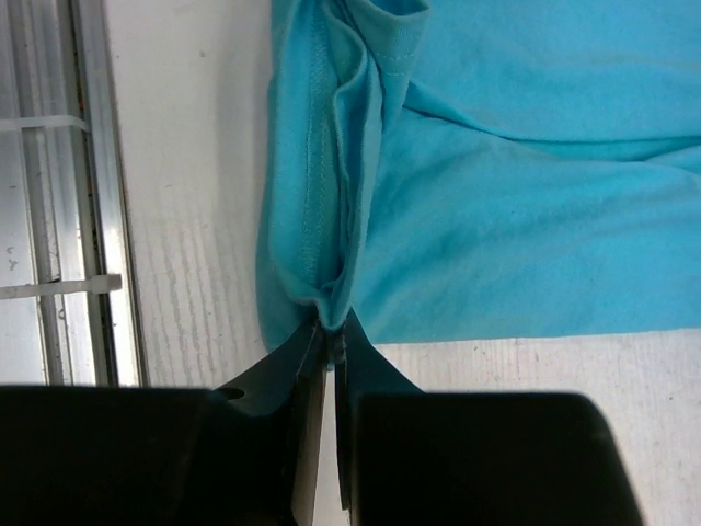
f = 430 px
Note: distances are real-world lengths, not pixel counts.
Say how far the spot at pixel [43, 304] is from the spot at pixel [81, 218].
38 mm
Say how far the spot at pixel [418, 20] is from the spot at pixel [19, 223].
174 mm
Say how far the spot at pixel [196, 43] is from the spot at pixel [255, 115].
38 mm
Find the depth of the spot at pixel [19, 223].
172 mm
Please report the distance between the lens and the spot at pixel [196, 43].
178 mm
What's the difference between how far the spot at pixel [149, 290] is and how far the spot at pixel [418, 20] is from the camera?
29 mm
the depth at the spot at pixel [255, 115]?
183 mm
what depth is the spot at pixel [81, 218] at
176 mm
